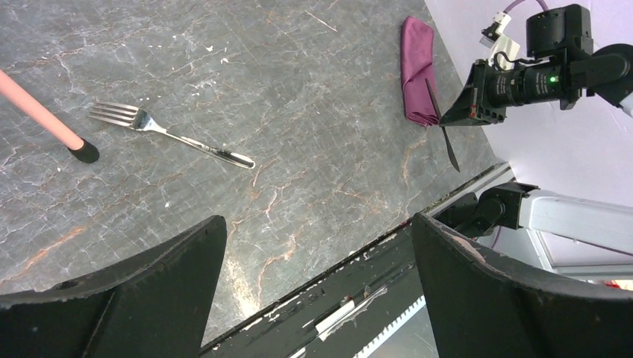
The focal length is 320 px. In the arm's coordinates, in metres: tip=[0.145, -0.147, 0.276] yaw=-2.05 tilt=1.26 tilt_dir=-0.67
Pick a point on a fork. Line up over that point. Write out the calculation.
Fork: at (126, 115)
Spot straight below the gripper: (198, 260)
Error right in the image: about -0.097 m
Error up in the image: about 0.156 m
Image right, in the arm's axes = (cos(yaw), sin(yaw)) = (cos(-2.05), sin(-2.05)) = (-0.461, -0.887)
Image up, in the arm's axes = (-sin(yaw), cos(yaw)) = (0.887, -0.461)
Move = error right * image right + error up * image up = -0.097 * (-0.461, -0.887) + 0.156 * (0.887, -0.461) = (0.183, 0.014) m
Target = tip + move = (0.145, -0.147) + (0.183, 0.014) = (0.328, -0.133) m
Length of the move = sqrt(0.183^2 + 0.014^2) = 0.184 m
Lined up before the move (within 0.02 m)? 0.184 >= 0.02, so no
